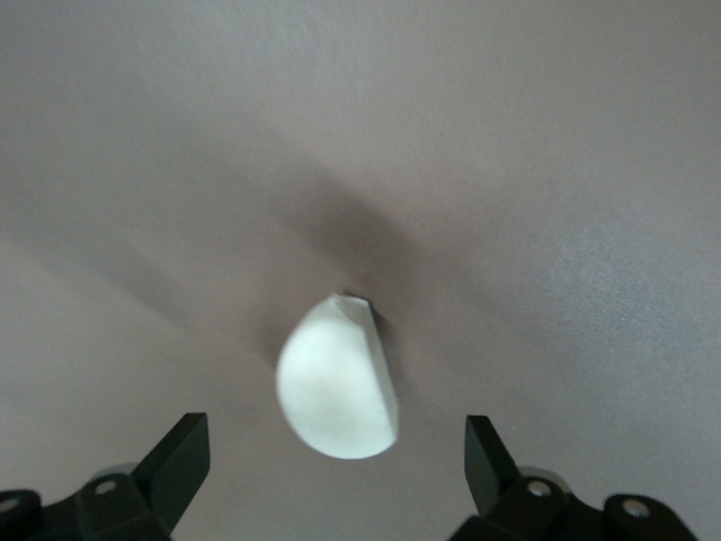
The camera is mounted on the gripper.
Q1. Report the point-to-point distance between the bun seen at column 338, row 378 and pixel column 348, row 222.
A1. 0.062 m

Q2. Report the point-to-point distance between pixel column 456, row 189 and pixel column 512, row 229.
A2. 0.028 m

Q3. Report the point-to-point distance between pixel column 664, row 346 and pixel column 45, row 99.
A3. 0.277 m

Q4. Report the point-to-point distance between pixel column 220, row 167 and pixel column 178, row 340.
A4. 0.083 m

Q5. Find the distance between pixel column 456, row 189 and the camera.
A5. 0.173 m

